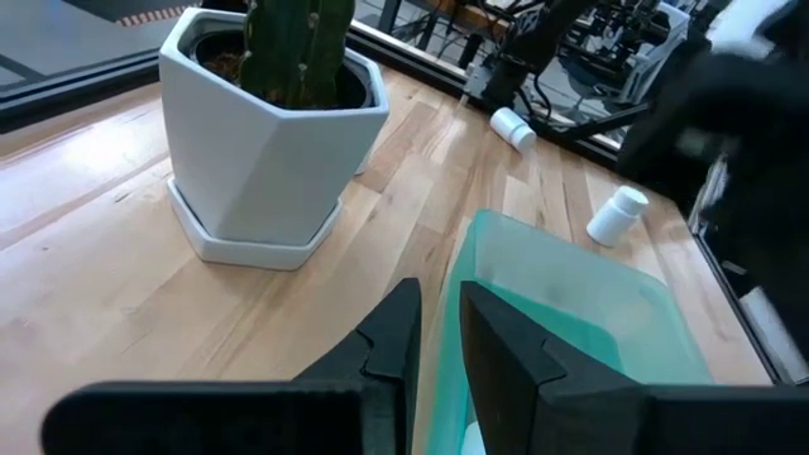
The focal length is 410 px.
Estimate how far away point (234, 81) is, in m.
0.254
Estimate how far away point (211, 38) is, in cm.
26.6
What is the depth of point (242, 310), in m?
0.273
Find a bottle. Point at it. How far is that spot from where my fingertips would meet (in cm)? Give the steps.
Where the fingertips would meet: pixel (445, 302), depth ≈ 11.0 cm
Bottle: pixel (620, 214), depth ≈ 47.8 cm
Forward = object depth − fingertip depth = 47.8 − 11.0 = 36.8 cm
Right of the fingertips ≈ 23.9 cm
Down from the fingertips ≈ -3.9 cm
Straight-line distance = √(forward² + right² + down²) = √(36.8² + 23.9² + (-3.9)²) = 44.1 cm
